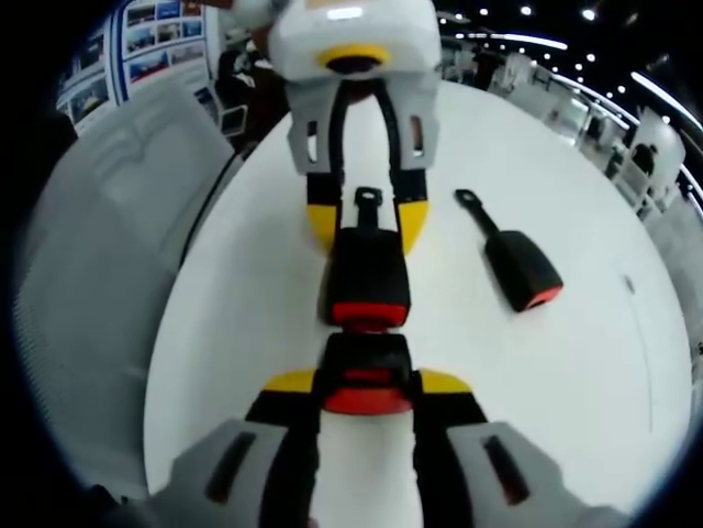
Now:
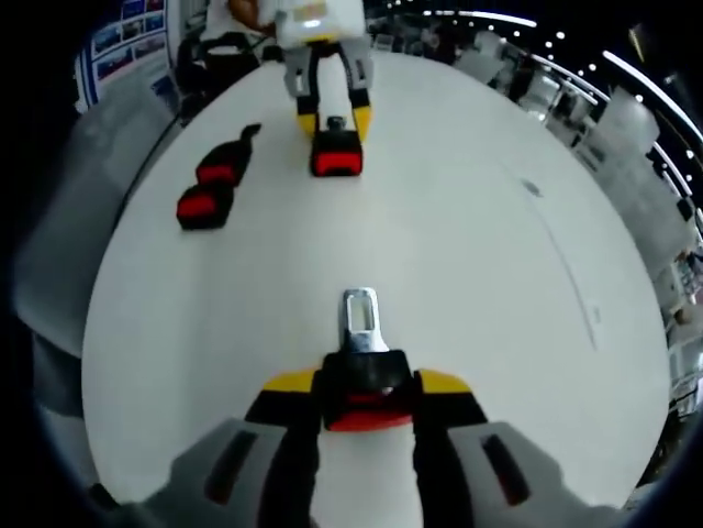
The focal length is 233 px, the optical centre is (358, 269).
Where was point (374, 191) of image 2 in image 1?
[548, 329]
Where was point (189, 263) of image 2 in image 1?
[344, 454]
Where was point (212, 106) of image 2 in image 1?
[278, 131]
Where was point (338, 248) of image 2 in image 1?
[530, 415]
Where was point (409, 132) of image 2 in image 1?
[542, 219]
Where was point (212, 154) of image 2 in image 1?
[349, 260]
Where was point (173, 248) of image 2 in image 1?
hidden
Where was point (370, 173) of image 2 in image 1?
hidden
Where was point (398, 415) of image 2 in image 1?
on the gripper
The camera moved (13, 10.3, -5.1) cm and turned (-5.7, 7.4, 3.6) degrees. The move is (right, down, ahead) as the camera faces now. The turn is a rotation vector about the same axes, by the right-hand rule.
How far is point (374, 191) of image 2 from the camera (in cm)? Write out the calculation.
Same point in image 1: (548, 329)
Lens distortion: too large to triangulate
Estimated depth ≈ 22.1 cm
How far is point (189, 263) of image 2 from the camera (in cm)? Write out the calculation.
Same point in image 1: (344, 454)
Lens distortion: too large to triangulate
Estimated depth ≈ 16.2 cm
